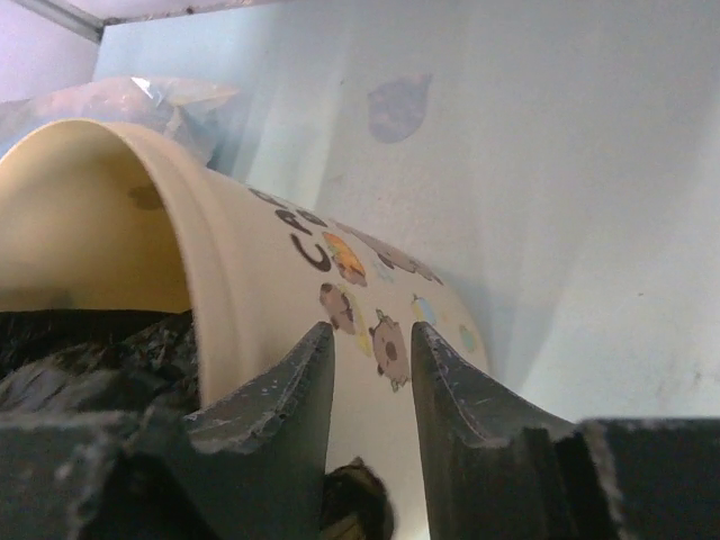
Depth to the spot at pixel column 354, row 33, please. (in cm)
44.2 cm
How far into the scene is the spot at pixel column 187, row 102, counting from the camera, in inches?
16.4 in
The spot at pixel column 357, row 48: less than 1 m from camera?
Yes
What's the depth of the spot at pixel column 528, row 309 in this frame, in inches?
12.6 in
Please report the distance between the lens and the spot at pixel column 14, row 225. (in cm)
24.0 cm
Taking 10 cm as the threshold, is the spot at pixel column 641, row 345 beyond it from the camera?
Yes
